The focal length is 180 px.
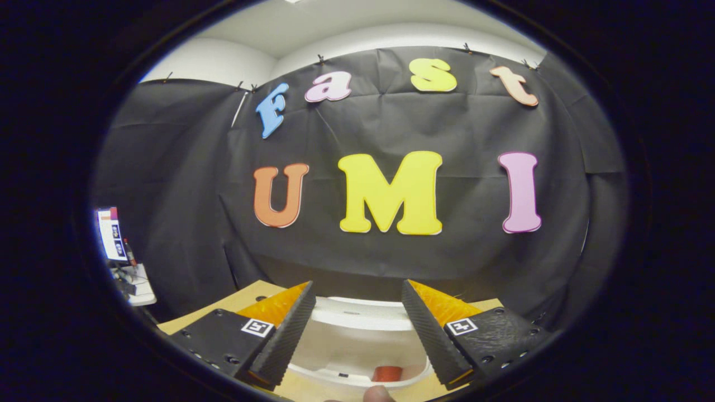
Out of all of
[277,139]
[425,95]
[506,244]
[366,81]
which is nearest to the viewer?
[506,244]

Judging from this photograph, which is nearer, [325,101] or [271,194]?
[325,101]

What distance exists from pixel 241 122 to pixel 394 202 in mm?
1022

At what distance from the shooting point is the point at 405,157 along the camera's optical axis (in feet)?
1.759

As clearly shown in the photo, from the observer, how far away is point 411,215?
1.798ft

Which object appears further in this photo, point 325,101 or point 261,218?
point 261,218

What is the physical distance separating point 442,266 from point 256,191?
854 mm

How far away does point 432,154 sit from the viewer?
50.9 centimetres

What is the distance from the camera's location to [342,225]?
62.6 centimetres

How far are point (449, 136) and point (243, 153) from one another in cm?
95.6

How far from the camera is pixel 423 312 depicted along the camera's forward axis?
0.294 feet

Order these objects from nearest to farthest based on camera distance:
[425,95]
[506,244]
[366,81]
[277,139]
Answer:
[506,244], [425,95], [366,81], [277,139]

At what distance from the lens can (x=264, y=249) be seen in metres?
0.731

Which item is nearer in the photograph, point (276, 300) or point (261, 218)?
point (276, 300)

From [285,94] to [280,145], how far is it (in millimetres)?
366

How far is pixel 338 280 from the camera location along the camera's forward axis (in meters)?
0.640

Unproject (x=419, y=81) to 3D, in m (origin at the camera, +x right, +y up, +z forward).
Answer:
(0.224, 0.551, 0.486)

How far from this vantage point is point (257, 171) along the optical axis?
73.6cm

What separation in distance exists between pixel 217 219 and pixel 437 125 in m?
1.156

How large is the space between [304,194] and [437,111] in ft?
1.982

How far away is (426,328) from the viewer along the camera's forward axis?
0.078 metres

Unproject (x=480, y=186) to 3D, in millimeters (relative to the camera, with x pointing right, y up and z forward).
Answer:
(375, 78, 465)

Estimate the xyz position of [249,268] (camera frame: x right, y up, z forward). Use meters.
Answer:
(-0.613, -0.379, 0.789)
